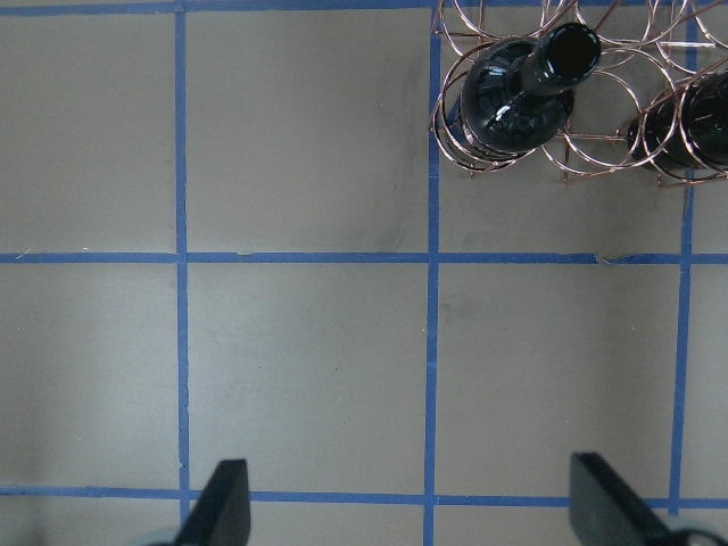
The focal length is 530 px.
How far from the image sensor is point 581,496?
13.7cm

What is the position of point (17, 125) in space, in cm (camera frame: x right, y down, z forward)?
(-34.6, -14.1, 51.2)

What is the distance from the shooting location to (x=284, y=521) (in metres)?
0.527

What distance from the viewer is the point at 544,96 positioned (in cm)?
29.5

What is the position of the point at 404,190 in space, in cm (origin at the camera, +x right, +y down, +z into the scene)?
(3.2, -7.5, 50.1)

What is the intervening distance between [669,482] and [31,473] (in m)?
0.639

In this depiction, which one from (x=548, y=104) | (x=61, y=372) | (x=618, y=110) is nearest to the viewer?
(x=548, y=104)

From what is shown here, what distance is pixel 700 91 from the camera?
367 mm

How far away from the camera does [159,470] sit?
20.82 inches

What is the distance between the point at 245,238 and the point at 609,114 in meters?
0.363

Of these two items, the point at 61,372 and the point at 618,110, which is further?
the point at 61,372

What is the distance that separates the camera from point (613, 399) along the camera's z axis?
506mm

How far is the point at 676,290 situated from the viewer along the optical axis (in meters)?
0.497

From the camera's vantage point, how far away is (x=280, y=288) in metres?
0.512

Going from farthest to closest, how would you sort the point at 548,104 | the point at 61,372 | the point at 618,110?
the point at 61,372, the point at 618,110, the point at 548,104

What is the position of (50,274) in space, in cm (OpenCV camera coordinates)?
(-31.8, 0.5, 52.0)

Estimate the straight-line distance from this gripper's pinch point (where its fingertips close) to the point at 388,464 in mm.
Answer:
383

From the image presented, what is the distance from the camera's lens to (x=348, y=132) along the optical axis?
0.500 m

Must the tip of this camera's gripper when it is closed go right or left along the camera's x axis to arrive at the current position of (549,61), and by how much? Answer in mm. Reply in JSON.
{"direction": "right", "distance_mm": 73}

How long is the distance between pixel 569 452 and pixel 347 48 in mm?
442

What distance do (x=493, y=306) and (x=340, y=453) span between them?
0.208m

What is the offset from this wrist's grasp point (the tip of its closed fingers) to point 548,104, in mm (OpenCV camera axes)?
(94, -158, 151)

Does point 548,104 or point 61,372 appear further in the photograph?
point 61,372

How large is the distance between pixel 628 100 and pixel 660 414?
30.0 cm

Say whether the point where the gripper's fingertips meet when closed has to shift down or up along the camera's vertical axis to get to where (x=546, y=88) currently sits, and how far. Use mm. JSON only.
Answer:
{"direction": "up", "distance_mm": 153}

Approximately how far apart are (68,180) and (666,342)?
59.9cm

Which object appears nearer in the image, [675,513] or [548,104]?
[548,104]
